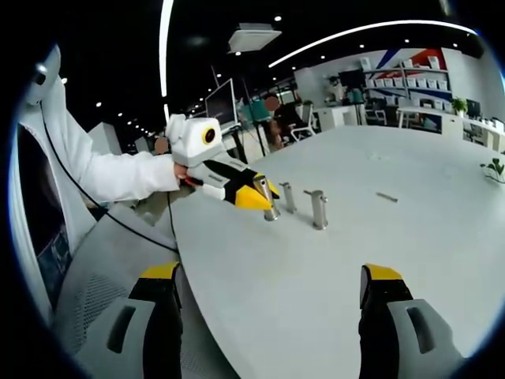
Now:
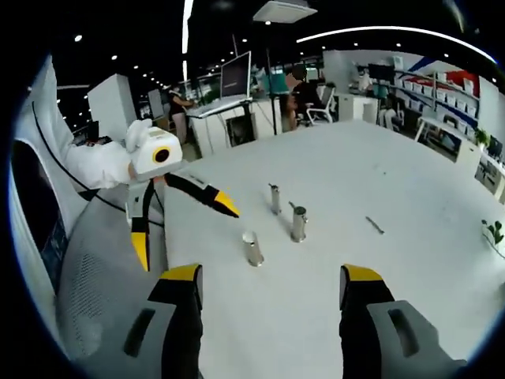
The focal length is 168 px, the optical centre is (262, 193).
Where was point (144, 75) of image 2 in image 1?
[129, 123]
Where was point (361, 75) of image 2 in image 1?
[335, 85]
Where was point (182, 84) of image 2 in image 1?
hidden
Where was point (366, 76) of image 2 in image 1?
[339, 85]
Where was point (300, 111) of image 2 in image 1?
[284, 134]
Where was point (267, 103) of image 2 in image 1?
[252, 132]
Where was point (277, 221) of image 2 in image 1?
[295, 217]
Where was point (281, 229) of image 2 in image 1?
[301, 221]
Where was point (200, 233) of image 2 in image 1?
[219, 246]
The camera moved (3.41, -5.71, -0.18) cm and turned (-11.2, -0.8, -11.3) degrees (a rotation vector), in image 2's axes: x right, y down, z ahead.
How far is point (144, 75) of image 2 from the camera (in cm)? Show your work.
Match in image 1: (129, 123)
Lens distortion: too large to triangulate
Depth by eye ≈ 307.5 cm
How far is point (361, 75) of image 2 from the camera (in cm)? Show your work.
Match in image 1: (335, 85)
Lens distortion: too large to triangulate
Depth by eye ≈ 295.4 cm
